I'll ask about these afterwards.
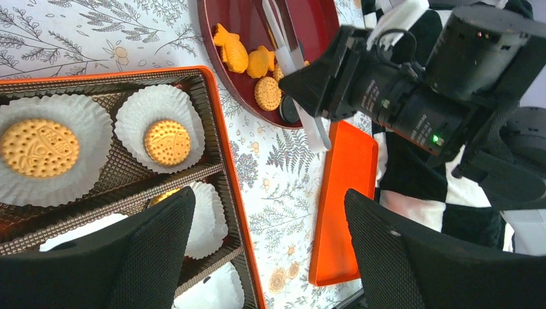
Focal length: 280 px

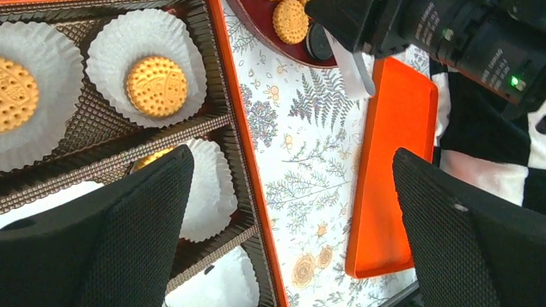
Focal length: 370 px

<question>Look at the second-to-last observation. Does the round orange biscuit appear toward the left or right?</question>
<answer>left</answer>
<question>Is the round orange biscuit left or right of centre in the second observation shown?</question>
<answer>left</answer>
